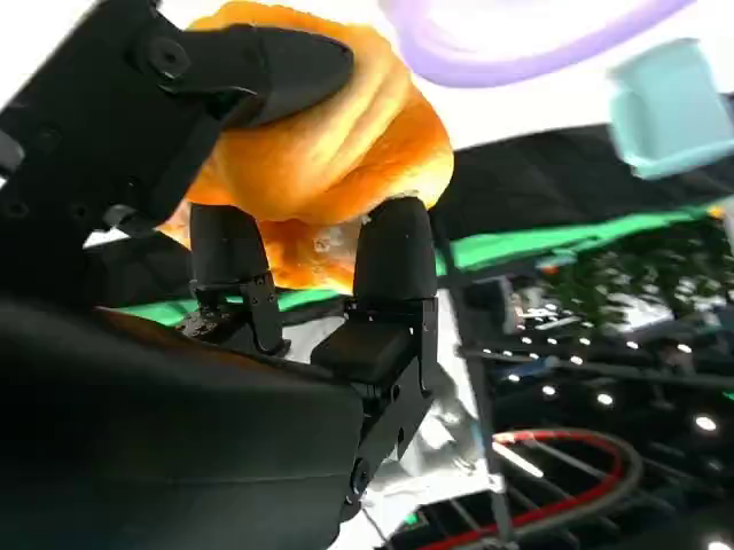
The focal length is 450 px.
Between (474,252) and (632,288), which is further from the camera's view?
(632,288)

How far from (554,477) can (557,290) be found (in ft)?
5.153

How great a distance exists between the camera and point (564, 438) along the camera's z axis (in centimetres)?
361.0

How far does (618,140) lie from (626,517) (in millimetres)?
3048

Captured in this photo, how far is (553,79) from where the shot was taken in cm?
36.6

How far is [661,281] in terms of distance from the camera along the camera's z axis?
9.401 ft

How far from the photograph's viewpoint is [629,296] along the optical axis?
116.57 inches

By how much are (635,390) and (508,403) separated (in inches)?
40.65

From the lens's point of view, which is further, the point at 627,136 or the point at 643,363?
the point at 643,363

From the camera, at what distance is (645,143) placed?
1.230 ft

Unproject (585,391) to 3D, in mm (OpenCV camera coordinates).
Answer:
(1864, 961, 3823)

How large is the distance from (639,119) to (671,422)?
4.018 metres

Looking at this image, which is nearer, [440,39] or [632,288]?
[440,39]

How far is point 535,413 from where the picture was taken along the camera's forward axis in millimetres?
3904

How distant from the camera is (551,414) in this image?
3.857 m

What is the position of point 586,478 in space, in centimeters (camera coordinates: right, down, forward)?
(166.7, 151.9, 338.9)

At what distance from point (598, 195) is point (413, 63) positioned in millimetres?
599

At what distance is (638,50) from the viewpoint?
1.151ft

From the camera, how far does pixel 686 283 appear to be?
111.07 inches

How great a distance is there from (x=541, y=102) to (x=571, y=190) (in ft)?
1.153

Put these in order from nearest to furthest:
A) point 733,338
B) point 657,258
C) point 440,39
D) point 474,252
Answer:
point 440,39 < point 474,252 < point 657,258 < point 733,338

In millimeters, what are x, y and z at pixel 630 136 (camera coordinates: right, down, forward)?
(225, -123, 382)

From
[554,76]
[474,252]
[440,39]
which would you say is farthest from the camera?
[474,252]
